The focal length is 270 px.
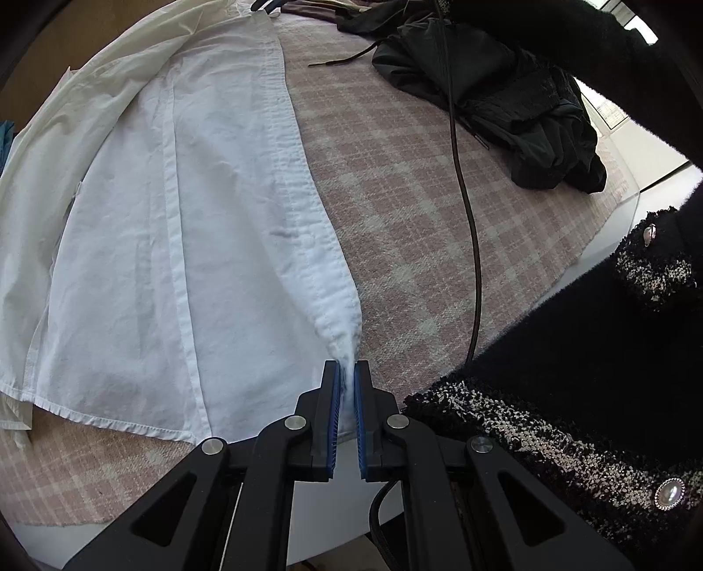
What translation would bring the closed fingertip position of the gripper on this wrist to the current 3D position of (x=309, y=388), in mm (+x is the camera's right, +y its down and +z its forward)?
(-20, 14, 8)

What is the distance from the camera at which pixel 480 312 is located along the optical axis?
0.18 metres

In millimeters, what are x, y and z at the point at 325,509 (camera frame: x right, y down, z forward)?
(-13, 131, 128)

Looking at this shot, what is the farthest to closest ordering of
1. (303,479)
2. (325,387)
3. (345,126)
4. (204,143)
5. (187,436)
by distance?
1. (345,126)
2. (204,143)
3. (187,436)
4. (325,387)
5. (303,479)

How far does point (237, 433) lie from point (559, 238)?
0.35 m

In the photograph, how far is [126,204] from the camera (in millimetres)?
135

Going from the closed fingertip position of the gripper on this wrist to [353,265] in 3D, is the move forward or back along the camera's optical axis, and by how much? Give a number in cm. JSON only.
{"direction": "forward", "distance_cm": 3.6}

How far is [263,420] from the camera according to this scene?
0.13 metres

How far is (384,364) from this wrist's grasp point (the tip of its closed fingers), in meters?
0.04

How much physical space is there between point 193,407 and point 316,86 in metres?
0.28

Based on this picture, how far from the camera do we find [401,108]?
0.22 m

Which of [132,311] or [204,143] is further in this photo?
[204,143]

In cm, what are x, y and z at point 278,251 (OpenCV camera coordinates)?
(-4.1, -2.7, 15.3)

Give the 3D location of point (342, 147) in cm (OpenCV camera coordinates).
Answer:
(-0.4, -11.5, 18.7)

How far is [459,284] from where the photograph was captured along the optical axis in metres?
0.18

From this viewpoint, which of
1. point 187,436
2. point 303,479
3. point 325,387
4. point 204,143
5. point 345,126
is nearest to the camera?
point 303,479

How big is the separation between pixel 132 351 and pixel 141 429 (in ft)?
0.16

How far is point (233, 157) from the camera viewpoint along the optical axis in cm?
16.2

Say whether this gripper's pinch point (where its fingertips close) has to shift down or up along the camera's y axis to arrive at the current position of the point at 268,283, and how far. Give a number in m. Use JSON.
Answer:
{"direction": "up", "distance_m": 0.042}

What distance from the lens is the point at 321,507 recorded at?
128 millimetres

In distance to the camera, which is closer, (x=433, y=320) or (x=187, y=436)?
(x=187, y=436)

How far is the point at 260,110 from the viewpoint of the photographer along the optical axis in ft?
0.58

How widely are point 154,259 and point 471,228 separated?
23.1 centimetres

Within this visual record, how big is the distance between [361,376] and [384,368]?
0.06m

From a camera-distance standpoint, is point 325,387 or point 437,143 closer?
point 325,387

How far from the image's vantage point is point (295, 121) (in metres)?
0.18
